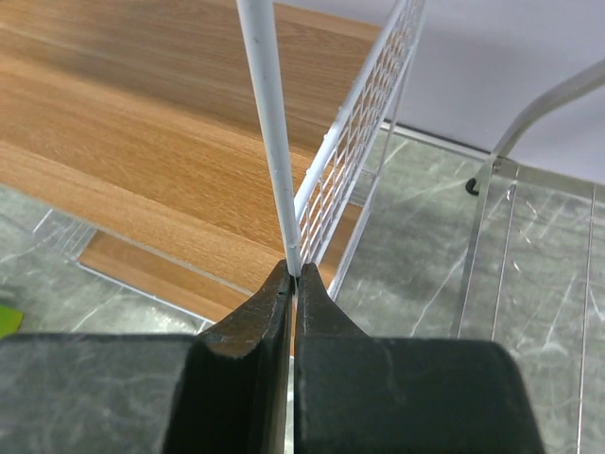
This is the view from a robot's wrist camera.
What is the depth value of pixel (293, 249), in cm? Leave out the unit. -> 11.8
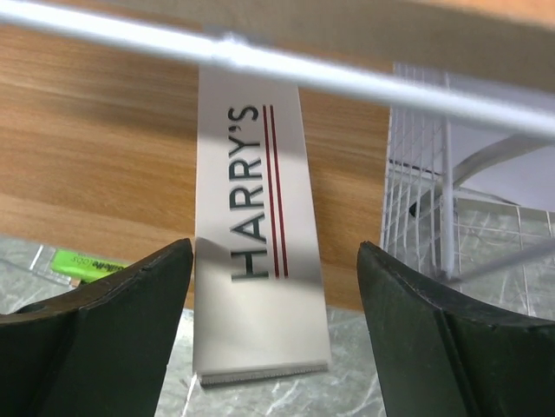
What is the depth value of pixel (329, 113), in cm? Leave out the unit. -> 23.1
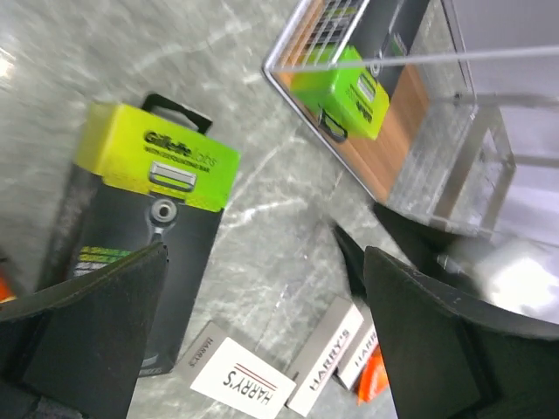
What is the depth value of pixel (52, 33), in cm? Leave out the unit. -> 21.0
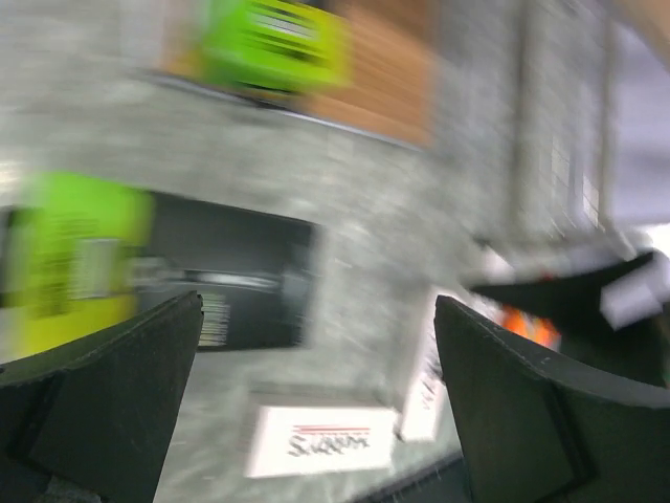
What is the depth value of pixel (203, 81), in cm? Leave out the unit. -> 29.2
